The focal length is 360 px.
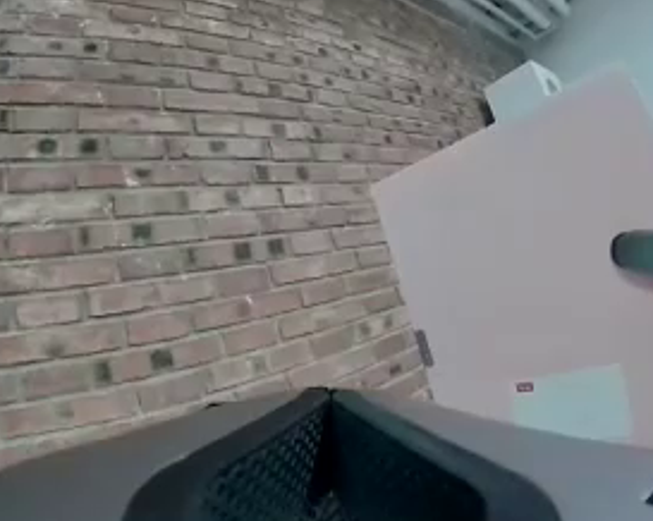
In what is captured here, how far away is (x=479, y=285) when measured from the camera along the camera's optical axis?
0.281 metres

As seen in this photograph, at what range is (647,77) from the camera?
5.765ft

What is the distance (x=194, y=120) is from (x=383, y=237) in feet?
1.907

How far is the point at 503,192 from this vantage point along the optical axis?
258 mm

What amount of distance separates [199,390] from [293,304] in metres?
0.266

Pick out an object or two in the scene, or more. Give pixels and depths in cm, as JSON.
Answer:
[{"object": "folder", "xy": [568, 259], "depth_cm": 23.2}]

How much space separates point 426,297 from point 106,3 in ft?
3.107

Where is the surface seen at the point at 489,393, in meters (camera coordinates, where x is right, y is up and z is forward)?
(0.134, -0.114, 0.284)

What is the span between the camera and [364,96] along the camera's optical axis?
1092 mm

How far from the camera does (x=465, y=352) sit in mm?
297

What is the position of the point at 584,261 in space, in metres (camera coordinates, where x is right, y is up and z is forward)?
(0.183, -0.005, 0.225)

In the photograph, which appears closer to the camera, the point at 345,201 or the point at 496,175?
the point at 496,175

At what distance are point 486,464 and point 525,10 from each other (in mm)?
2665

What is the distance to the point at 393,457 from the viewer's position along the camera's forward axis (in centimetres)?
8.3

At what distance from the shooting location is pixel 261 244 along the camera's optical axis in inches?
31.08

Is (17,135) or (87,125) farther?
(87,125)

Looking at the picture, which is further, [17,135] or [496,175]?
[17,135]

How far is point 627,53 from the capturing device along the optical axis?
1802 millimetres
